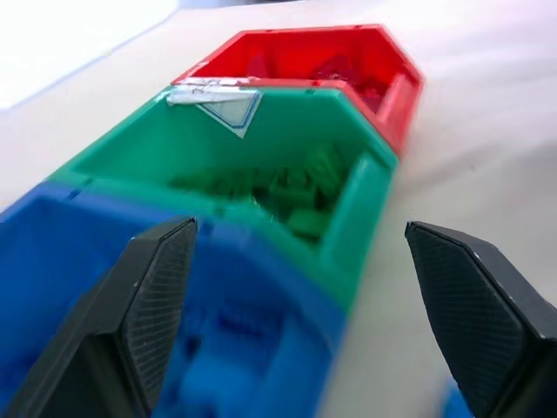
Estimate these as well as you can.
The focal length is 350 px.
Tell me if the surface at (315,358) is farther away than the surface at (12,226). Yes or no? no
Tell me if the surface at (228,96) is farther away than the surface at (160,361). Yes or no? yes
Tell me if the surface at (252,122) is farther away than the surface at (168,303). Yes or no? yes
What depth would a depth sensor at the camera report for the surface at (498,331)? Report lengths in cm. 6.3 cm
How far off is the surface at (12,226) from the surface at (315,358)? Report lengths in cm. 15.4 cm
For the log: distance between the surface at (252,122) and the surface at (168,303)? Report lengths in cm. 17.9 cm
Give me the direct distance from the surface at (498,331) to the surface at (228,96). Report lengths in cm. 20.7 cm
